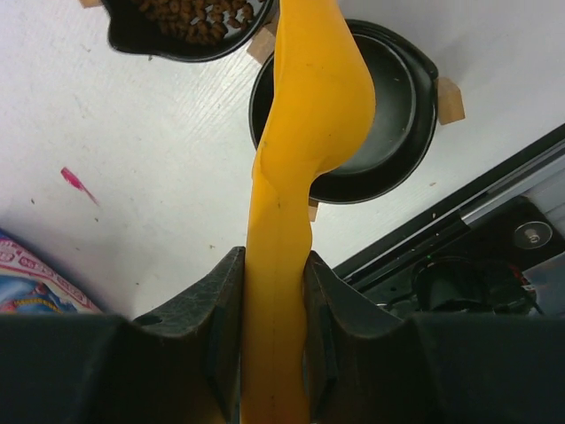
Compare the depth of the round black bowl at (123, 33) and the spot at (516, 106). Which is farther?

That's the spot at (516, 106).

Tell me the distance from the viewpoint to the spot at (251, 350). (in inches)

That's 4.4 inches.

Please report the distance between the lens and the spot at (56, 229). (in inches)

17.0 inches.

